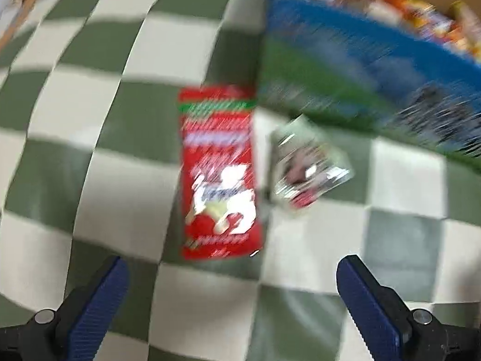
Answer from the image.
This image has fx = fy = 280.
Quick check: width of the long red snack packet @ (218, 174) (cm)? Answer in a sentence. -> The width of the long red snack packet @ (218, 174) is 5.4 cm.
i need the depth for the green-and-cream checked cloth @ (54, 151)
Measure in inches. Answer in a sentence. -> The distance from the camera to the green-and-cream checked cloth @ (54, 151) is 8.3 in.
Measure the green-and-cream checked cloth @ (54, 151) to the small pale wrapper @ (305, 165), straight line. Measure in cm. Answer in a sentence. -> The straight-line distance between the green-and-cream checked cloth @ (54, 151) and the small pale wrapper @ (305, 165) is 21.0 cm.
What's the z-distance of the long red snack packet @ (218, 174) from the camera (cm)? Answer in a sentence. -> Relative to the camera, the long red snack packet @ (218, 174) sits at a depth of 20.6 cm.
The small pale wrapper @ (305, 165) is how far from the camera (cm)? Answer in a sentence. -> The camera sees the small pale wrapper @ (305, 165) at a depth of 19.7 cm.
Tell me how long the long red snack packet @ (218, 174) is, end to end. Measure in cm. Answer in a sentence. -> Measured end to end, the long red snack packet @ (218, 174) is approximately 13.7 cm.
